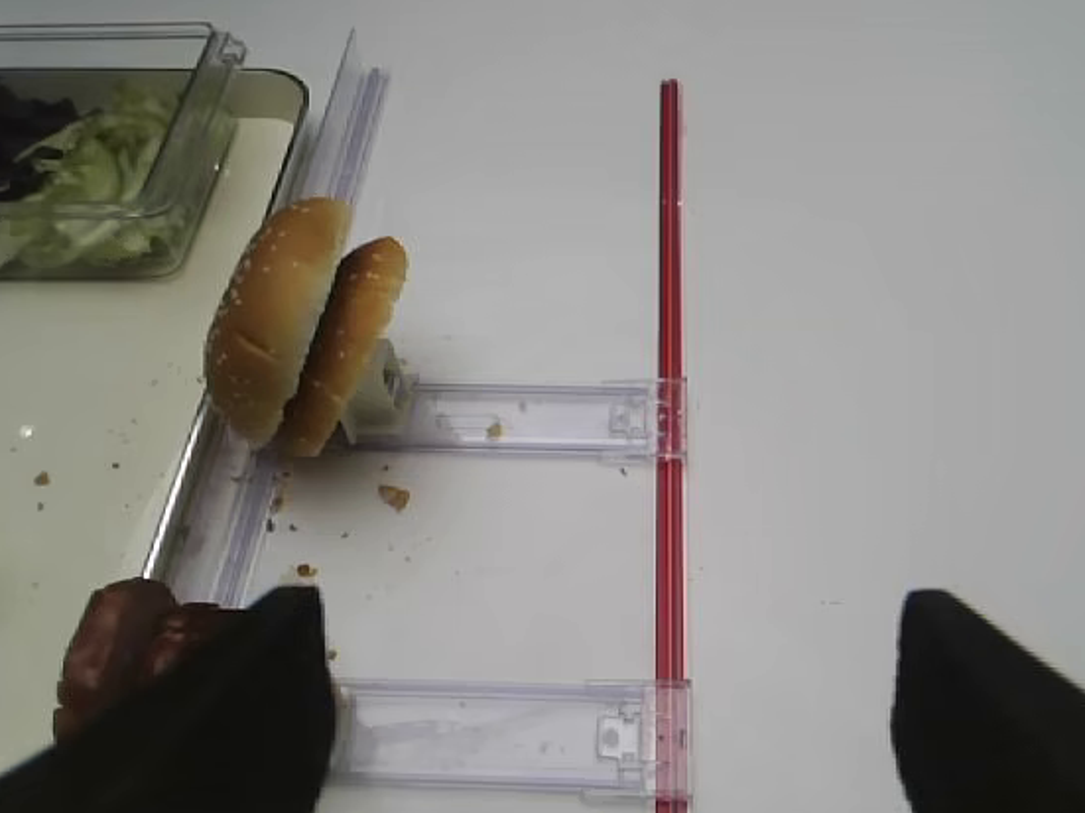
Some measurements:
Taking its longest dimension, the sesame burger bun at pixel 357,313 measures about 8.5 centimetres.
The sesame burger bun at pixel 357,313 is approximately 2.0 centimetres in width.
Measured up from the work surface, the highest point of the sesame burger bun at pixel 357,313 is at 8.3 centimetres.
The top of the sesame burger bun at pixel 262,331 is 9.6 centimetres above the work surface.
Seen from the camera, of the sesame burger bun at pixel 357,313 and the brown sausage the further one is the sesame burger bun.
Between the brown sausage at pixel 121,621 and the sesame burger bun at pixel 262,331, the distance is 9.9 centimetres.
